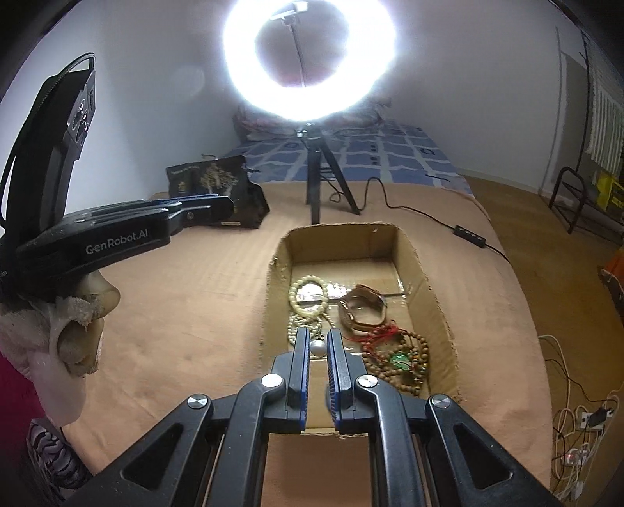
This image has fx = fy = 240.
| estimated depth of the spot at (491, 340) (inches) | 9.7 |
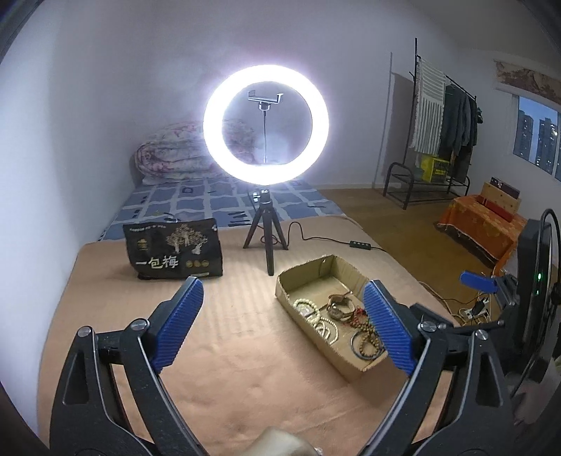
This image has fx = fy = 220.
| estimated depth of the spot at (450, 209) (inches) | 53.9 |
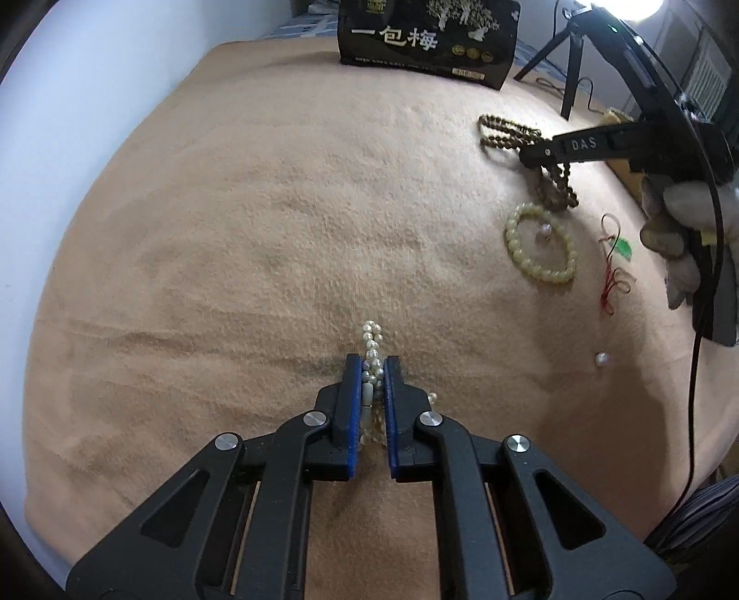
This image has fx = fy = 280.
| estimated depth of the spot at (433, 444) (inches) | 2.6 |
